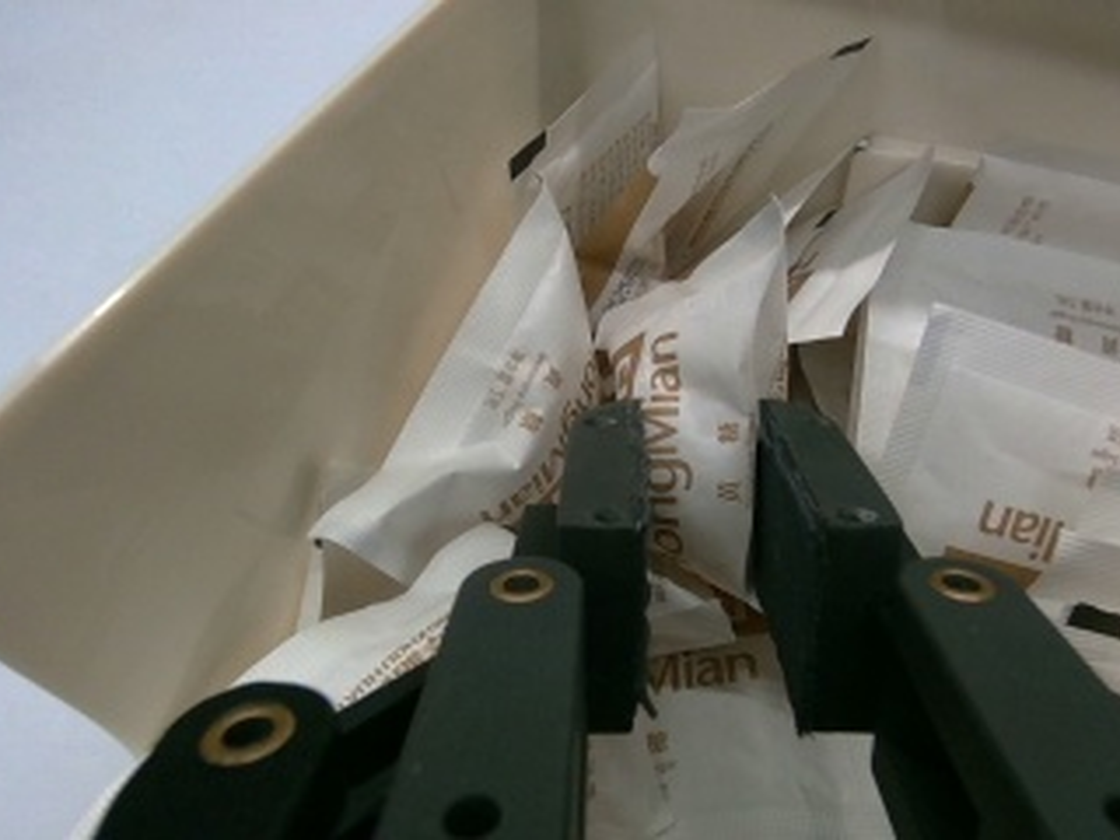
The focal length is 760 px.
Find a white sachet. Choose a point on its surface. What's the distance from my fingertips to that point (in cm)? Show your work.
Where the fingertips would meet: pixel (695, 463), depth ≈ 11.2 cm
White sachet: pixel (474, 463), depth ≈ 10.4 cm
Forward = object depth − fingertip depth = 10.4 − 11.2 = -0.8 cm
Right of the fingertips ≈ -3.1 cm
Down from the fingertips ≈ 0.0 cm
Total distance = √(forward² + right² + down²) = √((-0.8)² + (-3.1)² + 0.0²) = 3.2 cm
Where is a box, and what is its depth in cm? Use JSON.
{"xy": [110, 516], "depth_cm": 7.1}
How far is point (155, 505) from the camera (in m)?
0.07
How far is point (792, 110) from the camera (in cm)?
12.7
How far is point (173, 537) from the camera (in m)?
0.08
